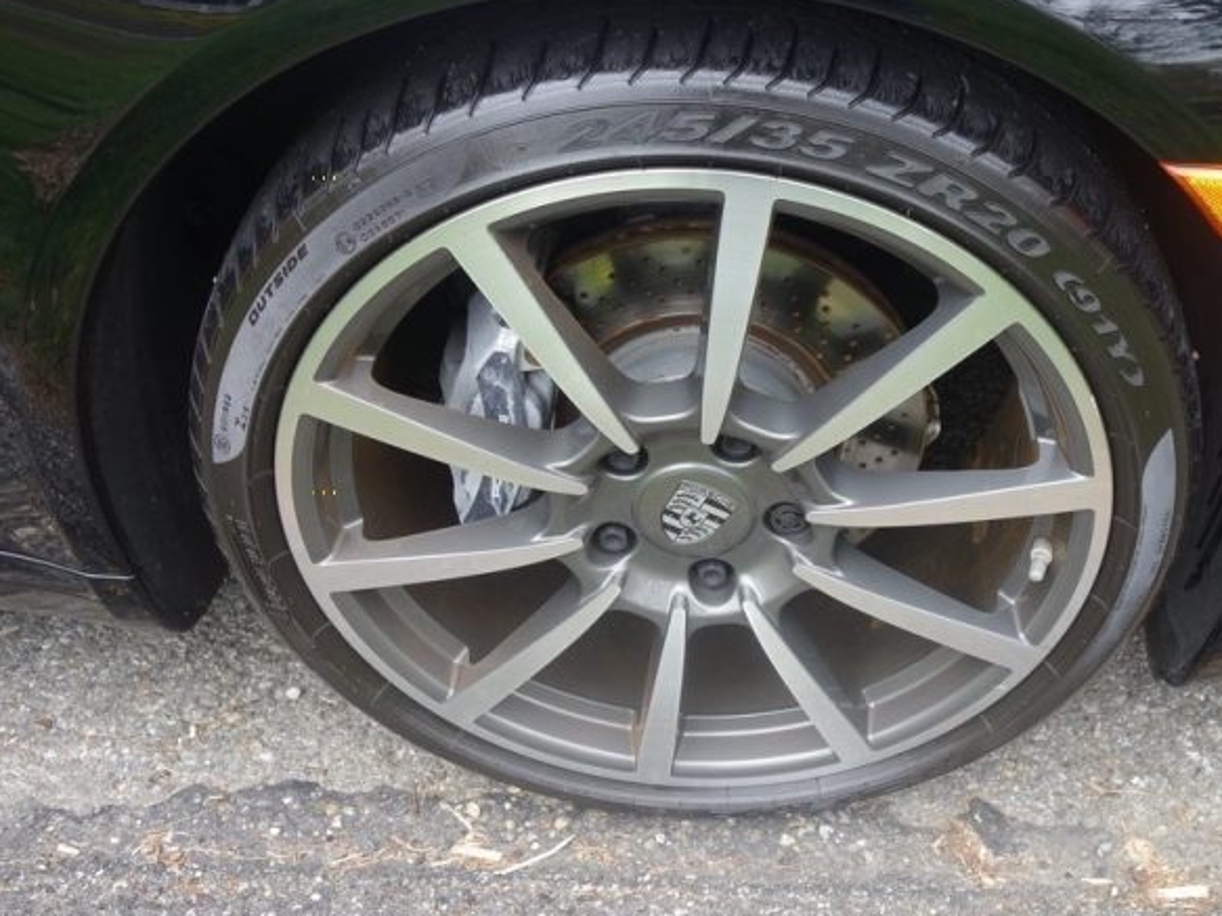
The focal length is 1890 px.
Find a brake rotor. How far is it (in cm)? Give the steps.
Position in the image: (782, 319)
Endpoints: (564, 252), (933, 395)
Size in pixels = √((933 - 564)² + (395 - 252)²) = 396 px
Physical size ≈ 27.7 cm
Distance from the camera = focal length · physical size / size in pixels = 1890 · 27.7 / 396 = 132.2 cm
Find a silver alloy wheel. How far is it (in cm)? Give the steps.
Position in the image: (722, 504)
Endpoints: (275, 472), (1105, 535)
Size in pixels = √((1105 - 275)² + (535 - 472)²) = 832 px
Physical size ≈ 56.8 cm
Distance from the camera = focal length · physical size / size in pixels = 1890 · 56.8 / 832 = 129.0 cm
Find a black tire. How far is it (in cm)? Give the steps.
Position in the image: (627, 120)
Endpoints: (225, 263), (1172, 296)
Size in pixels = √((1172 - 225)² + (296 - 263)²) = 948 px
Physical size ≈ 56.6 cm
Distance from the camera = focal length · physical size / size in pixels = 1890 · 56.6 / 948 = 112.8 cm
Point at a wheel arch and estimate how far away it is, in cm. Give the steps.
Position in the image: (357, 24)
Endpoints: (38, 275), (1053, 15)
Size in pixels = √((1053 - 38)² + (275 - 15)²) = 1048 px
Physical size ≈ 62.3 cm
Distance from the camera = focal length · physical size / size in pixels = 1890 · 62.3 / 1048 = 112.4 cm
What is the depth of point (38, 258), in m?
1.150
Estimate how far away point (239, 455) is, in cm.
122.9
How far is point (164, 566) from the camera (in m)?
1.344
